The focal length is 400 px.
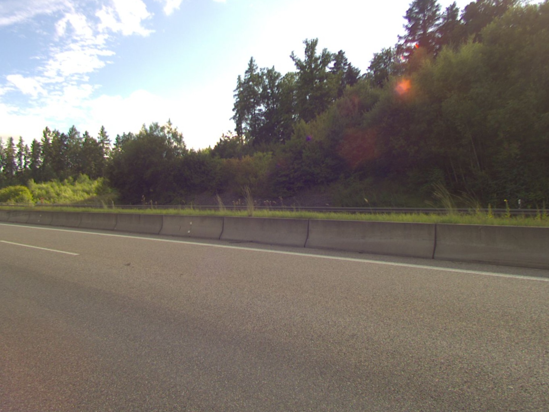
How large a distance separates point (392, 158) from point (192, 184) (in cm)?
2456

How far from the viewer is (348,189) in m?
37.9

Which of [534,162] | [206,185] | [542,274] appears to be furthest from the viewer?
[206,185]

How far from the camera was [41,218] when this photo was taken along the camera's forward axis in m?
23.4

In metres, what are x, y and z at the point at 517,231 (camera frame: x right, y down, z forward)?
(5.01, 0.50, 8.84)

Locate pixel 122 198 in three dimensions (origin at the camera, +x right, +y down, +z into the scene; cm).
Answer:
(-2252, -102, 5784)

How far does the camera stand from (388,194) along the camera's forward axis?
114 feet

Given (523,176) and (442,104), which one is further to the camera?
(442,104)

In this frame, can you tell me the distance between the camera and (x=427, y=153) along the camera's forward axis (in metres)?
30.2

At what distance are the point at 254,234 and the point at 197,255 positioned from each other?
9.71 feet

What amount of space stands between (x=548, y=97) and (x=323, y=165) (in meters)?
18.4

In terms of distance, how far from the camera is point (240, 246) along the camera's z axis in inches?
482

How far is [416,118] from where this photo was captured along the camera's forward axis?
31541mm

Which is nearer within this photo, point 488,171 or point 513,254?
point 513,254

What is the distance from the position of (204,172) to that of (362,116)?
21.0m

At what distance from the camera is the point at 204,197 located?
1938 inches

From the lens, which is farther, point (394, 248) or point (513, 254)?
point (394, 248)

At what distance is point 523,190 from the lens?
27149 millimetres

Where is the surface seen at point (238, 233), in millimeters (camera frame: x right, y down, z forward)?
(-1224, 897, 13472)

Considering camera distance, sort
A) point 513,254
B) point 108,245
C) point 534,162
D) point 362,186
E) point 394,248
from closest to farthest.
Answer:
point 513,254
point 394,248
point 108,245
point 534,162
point 362,186

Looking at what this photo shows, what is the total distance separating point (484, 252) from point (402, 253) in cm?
172

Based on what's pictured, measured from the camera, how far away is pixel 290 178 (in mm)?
39926

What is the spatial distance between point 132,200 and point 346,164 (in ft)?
103
